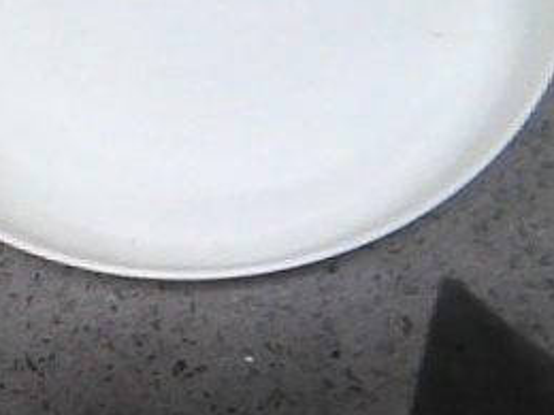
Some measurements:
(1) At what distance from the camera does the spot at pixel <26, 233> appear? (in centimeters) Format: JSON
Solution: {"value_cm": 22.6}
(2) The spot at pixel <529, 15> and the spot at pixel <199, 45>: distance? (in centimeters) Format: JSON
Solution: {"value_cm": 7.9}
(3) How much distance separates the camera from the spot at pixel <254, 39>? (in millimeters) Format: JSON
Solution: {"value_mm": 264}
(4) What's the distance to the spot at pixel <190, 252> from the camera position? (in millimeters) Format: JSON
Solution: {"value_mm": 234}
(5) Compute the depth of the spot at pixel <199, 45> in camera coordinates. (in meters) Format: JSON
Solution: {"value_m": 0.262}
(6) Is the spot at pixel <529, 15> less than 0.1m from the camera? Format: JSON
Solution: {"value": false}
